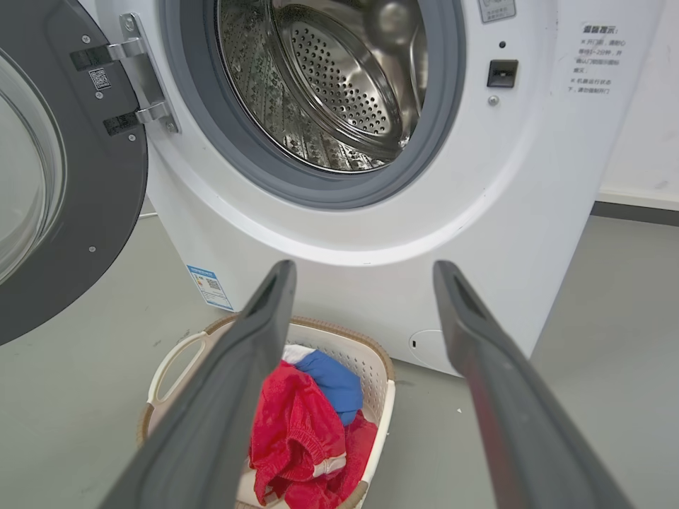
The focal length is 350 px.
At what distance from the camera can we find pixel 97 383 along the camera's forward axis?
0.68 m

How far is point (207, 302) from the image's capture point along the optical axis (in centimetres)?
74.4

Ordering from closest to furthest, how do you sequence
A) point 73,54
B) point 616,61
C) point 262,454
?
point 616,61 → point 73,54 → point 262,454

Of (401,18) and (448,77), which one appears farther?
(401,18)

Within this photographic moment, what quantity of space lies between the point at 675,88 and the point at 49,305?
1.14m

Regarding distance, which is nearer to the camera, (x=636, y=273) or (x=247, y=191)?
(x=247, y=191)

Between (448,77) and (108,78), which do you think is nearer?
(448,77)

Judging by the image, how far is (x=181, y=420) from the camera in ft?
0.21

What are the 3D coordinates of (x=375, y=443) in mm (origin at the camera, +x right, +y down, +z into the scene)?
(37, 199, 368)

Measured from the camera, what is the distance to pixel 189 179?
51.9 centimetres

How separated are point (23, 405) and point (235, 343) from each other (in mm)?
848

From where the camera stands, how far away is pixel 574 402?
1.755ft

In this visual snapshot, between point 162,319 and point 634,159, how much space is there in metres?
1.13

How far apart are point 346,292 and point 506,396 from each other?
45.7 cm

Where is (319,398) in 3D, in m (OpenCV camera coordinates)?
(-0.029, 0.200, 0.490)

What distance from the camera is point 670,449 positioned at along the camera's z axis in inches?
18.31

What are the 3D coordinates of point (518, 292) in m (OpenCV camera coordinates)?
(0.210, 0.044, 0.400)

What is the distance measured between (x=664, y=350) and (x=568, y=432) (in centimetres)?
76.1

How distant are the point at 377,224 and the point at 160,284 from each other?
0.66 metres

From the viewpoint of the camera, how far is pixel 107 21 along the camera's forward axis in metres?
0.41

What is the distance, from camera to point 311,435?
440mm

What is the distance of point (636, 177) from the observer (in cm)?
78.0

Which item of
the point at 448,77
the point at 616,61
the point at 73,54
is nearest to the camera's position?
the point at 616,61
